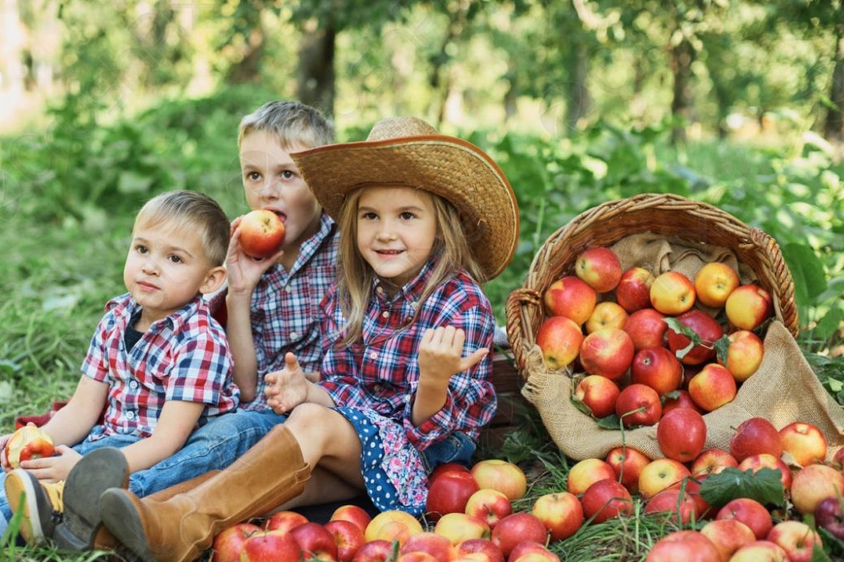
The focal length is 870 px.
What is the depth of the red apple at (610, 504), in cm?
270.9
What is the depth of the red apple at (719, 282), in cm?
329.3
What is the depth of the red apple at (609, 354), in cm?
319.7
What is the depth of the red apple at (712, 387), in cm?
309.2
